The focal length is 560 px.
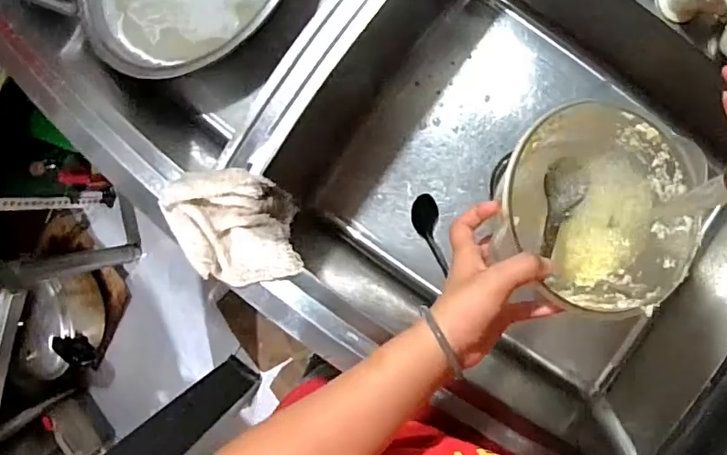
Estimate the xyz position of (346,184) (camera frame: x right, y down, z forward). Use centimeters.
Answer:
(-2.5, -5.8, 78.1)

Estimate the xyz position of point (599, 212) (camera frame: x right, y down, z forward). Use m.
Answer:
(0.215, -0.013, 0.484)

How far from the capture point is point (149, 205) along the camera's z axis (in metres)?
0.58

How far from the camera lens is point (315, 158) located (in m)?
0.77

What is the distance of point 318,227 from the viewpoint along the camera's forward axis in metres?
0.79

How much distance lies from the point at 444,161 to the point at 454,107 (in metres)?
0.08

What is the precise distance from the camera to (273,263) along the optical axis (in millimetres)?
547

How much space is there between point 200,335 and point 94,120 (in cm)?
90.2

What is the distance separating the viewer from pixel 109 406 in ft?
5.01

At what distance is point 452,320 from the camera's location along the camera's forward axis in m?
0.38

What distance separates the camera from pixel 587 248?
1.599 ft

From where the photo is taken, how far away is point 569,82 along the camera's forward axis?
0.74m

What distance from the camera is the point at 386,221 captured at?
2.570 ft

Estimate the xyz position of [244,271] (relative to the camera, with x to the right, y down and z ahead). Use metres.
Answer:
(-0.120, 0.043, 0.551)
